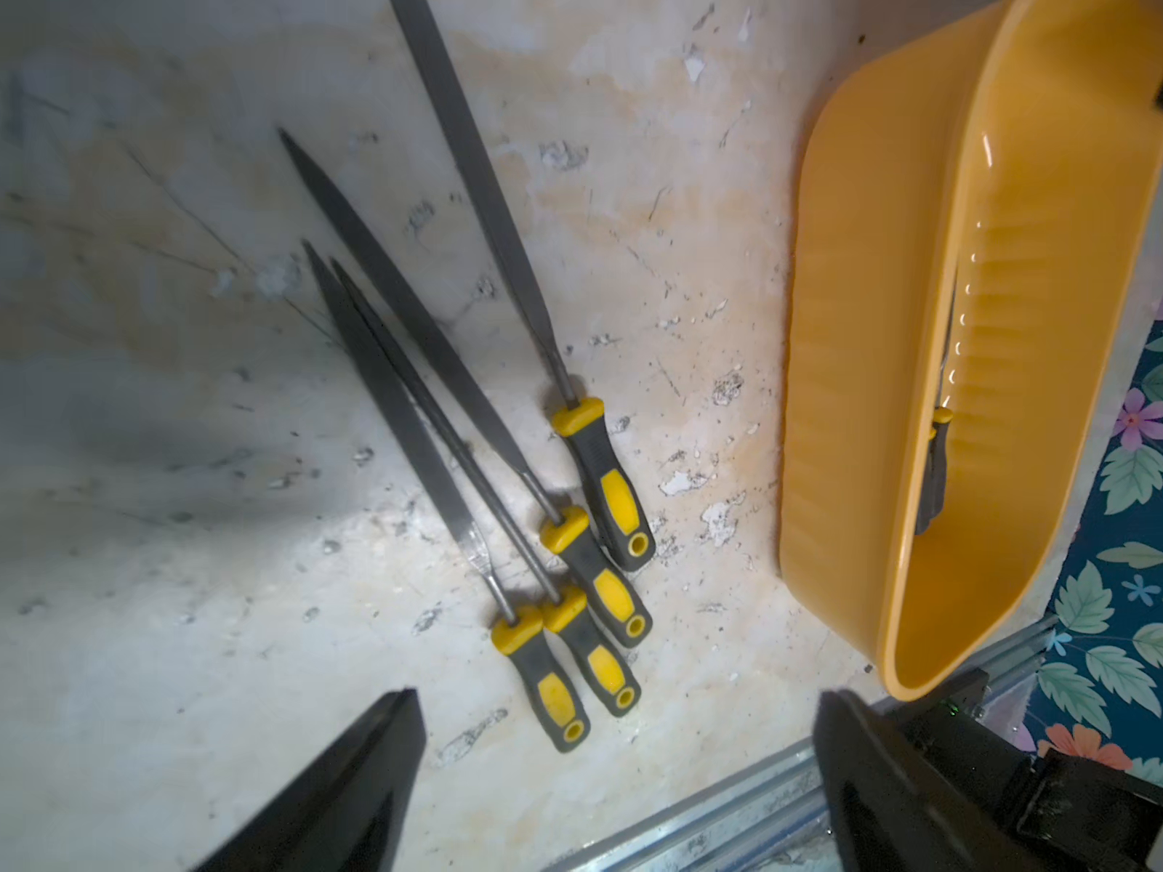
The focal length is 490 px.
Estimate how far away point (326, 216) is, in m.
0.112
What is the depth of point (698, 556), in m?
0.211
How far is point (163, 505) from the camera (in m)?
0.110
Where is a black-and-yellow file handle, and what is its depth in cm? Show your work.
Location: (614, 501)
Edge pixels: (575, 408), (643, 564)
Apparent size = √((643 - 575)² + (564 - 408)²) = 170 px
Physical size ≈ 5.8 cm
Distance = focal length × physical size / apparent size = 490 × 5.8 / 170 = 16.7 cm
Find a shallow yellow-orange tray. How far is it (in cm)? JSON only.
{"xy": [909, 186], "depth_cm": 14.7}
